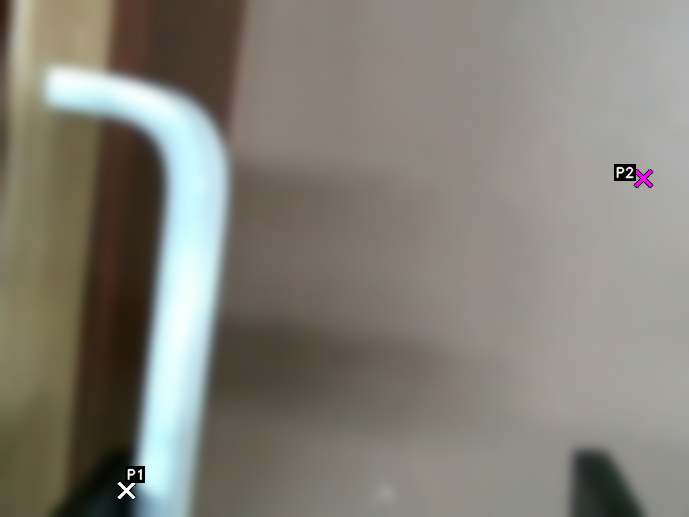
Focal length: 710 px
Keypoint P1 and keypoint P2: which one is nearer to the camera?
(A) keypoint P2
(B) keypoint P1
B
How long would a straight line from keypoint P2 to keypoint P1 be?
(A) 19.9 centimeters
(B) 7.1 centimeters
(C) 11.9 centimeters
A
